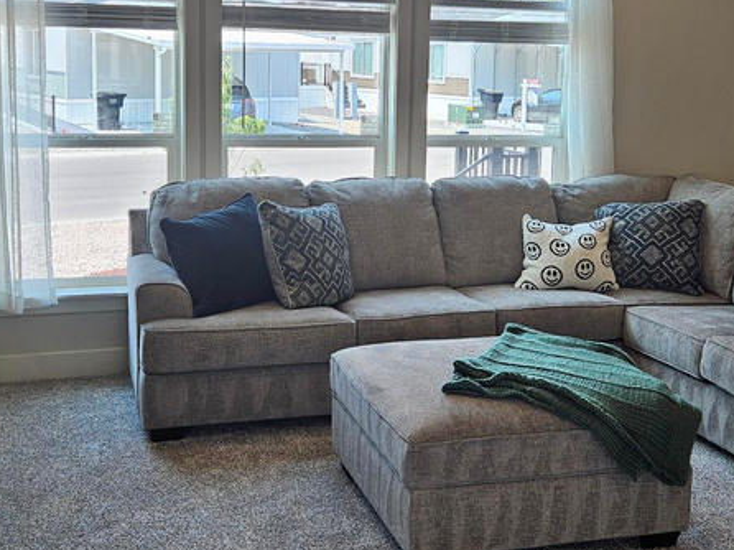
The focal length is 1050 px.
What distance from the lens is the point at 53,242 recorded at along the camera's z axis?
193 inches

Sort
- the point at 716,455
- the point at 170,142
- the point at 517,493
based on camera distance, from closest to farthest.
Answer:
the point at 517,493 < the point at 716,455 < the point at 170,142

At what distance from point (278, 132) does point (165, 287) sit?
1225mm

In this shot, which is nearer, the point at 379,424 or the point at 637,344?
the point at 379,424

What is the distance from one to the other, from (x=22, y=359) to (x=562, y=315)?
95.3 inches

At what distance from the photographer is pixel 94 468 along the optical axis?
3924 mm

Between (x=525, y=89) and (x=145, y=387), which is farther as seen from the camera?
(x=525, y=89)

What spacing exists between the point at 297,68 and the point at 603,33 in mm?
1560

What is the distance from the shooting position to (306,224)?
4.51 m

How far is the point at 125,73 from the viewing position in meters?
4.84

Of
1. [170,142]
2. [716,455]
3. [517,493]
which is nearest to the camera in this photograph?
[517,493]

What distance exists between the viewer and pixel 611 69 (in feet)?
17.2

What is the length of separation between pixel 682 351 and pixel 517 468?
4.40 ft

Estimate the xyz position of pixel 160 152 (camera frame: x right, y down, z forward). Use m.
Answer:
(-0.97, -0.58, 4.98)

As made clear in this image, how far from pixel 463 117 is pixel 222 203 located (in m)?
1.41

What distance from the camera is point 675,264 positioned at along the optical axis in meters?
4.83

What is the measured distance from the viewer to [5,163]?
4507mm

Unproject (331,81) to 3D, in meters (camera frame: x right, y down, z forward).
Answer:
(-0.17, -0.95, 5.13)

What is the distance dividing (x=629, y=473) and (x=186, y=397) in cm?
175

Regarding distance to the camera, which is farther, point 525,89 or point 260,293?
point 525,89

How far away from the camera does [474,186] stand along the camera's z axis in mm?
5101

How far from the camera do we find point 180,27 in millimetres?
4825

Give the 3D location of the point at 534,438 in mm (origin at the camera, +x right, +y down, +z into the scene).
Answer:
(492, 474, 3126)
